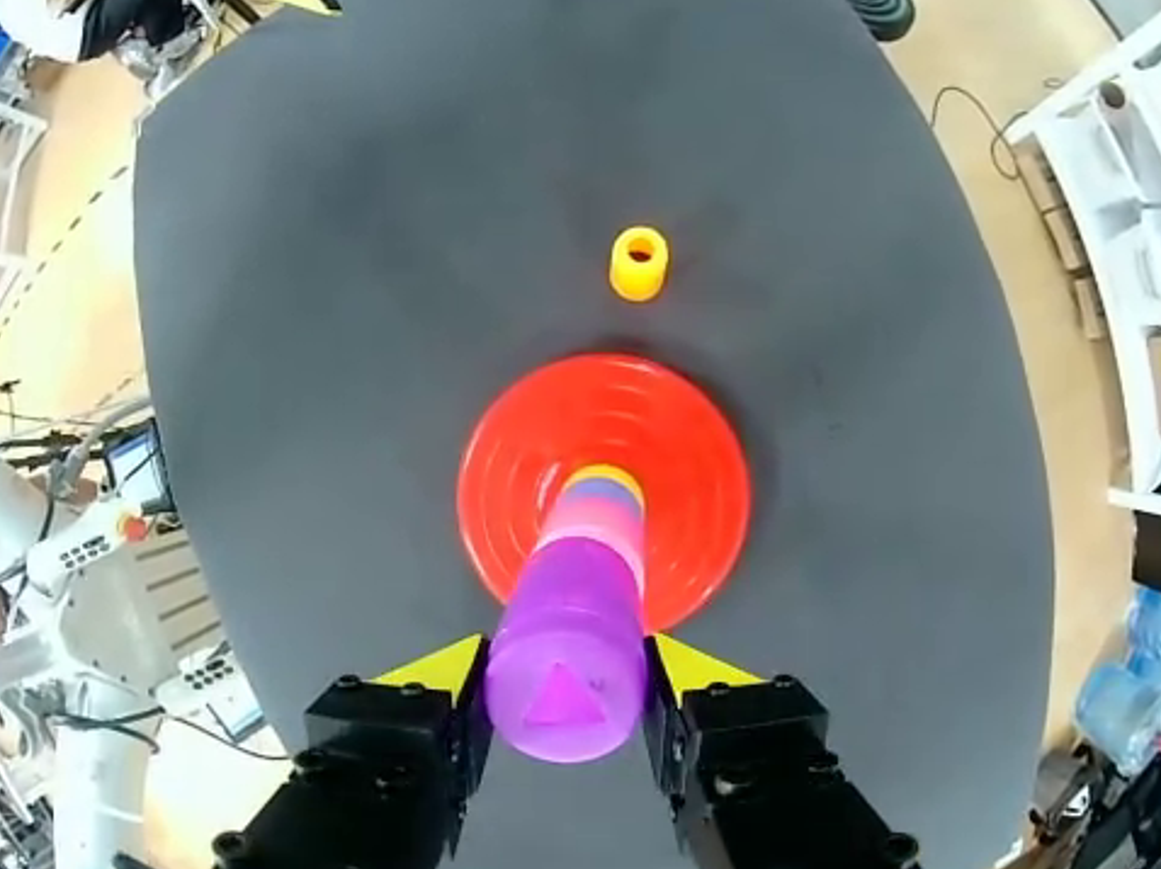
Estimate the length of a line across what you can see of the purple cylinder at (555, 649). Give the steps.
Physical size ~ 3.9 cm
Edges: (491, 649), (642, 649)
Size in the image = 642 - 491 = 151 px
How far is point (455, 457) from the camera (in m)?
0.313
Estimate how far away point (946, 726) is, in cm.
29.9
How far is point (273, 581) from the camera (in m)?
0.333
